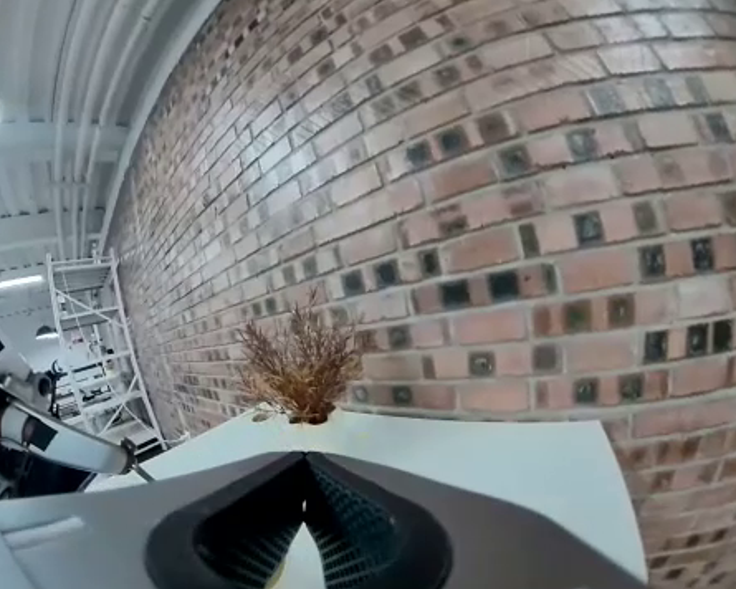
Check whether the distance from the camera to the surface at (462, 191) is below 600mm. yep
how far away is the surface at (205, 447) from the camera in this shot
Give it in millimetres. The surface at (205, 447) sits about 420mm away.
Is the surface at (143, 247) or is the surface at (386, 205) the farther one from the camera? The surface at (143, 247) is the farther one.
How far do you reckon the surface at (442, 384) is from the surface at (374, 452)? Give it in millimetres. About 170mm, straight-line.
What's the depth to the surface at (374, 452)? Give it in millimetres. Its depth is about 373mm.
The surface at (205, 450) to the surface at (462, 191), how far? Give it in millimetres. I'd say 712mm.
